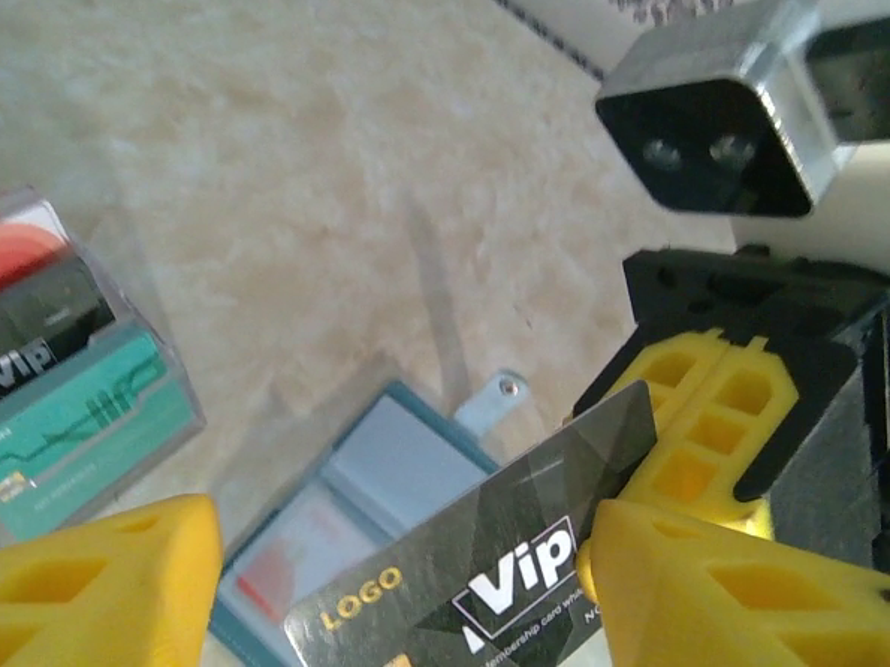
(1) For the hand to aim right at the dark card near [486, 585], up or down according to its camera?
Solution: Nudge it down.
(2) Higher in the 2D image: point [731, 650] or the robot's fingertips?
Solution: In the 2D image, the robot's fingertips appear higher than point [731, 650].
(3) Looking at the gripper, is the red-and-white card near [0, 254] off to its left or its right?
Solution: Should be left.
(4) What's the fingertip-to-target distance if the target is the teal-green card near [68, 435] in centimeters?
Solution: Estimated at 21.3 cm.
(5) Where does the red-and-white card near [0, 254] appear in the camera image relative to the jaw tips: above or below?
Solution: In the camera image, the red-and-white card near [0, 254] is above the jaw tips.
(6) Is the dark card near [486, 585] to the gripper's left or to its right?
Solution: Easy: right.
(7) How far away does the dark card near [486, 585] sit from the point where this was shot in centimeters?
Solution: The depth is 11.1 cm.
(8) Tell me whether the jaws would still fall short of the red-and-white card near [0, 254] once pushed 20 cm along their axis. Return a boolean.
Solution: False
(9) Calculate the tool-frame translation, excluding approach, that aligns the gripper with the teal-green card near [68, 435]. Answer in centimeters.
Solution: Go 14.4 cm to the left and 8.5 cm down.
